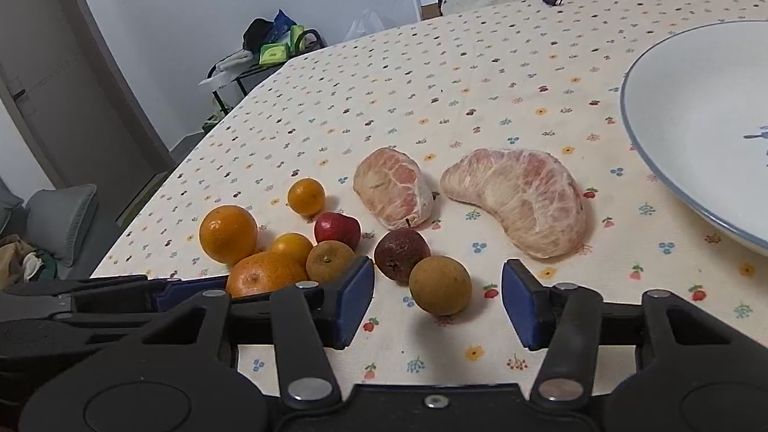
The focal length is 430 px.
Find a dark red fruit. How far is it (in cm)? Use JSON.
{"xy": [401, 255], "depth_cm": 18.6}
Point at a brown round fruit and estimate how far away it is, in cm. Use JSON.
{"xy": [441, 284], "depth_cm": 16.6}
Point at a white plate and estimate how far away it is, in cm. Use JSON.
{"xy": [681, 129], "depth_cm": 20.1}
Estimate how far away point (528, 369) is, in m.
0.142
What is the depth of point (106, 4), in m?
1.957
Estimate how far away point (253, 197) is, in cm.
30.7
